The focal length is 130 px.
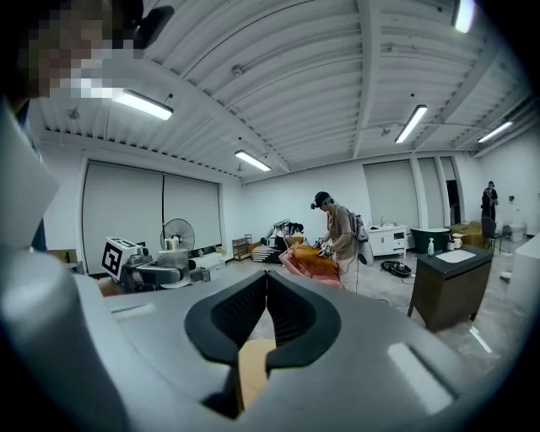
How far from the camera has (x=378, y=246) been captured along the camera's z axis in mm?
2553

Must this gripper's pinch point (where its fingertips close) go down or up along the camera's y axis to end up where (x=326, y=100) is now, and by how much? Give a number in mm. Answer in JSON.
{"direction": "up", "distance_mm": 1743}

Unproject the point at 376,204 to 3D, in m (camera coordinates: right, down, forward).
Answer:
(3.154, -0.225, 3.071)

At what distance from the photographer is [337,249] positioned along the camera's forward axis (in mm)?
1416

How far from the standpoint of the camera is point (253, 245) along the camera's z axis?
424.9 centimetres

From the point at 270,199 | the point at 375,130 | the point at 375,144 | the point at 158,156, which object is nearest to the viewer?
the point at 375,130

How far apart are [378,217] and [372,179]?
1133 millimetres

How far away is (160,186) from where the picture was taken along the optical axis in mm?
2587

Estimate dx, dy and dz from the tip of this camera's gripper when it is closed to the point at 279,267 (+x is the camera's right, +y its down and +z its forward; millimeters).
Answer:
(316, 1451, 3237)

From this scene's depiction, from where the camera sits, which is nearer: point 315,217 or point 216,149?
point 216,149

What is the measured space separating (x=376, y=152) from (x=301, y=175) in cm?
239.3

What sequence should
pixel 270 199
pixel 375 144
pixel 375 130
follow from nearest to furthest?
pixel 375 130, pixel 375 144, pixel 270 199

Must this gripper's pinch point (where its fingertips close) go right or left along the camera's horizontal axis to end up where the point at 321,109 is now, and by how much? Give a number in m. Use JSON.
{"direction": "right", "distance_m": 0.862}

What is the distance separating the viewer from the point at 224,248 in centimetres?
412.0

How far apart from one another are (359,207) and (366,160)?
1.45 meters

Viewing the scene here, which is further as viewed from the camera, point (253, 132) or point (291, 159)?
point (291, 159)

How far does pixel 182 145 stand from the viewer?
2242mm

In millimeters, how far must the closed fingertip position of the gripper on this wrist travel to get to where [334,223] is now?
1649

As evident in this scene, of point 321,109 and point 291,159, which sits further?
point 291,159

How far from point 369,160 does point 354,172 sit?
60.0 cm

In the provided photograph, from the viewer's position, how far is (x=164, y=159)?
2.44m

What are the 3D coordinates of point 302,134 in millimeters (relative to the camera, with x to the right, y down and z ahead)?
(709, -1620, 2378)

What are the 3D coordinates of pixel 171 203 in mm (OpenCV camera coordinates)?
(-2486, -220, 2832)

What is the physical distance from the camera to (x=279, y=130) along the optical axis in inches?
87.66

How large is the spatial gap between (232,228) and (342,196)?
374.7cm

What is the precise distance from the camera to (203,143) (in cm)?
236.9

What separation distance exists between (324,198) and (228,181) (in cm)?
370.7
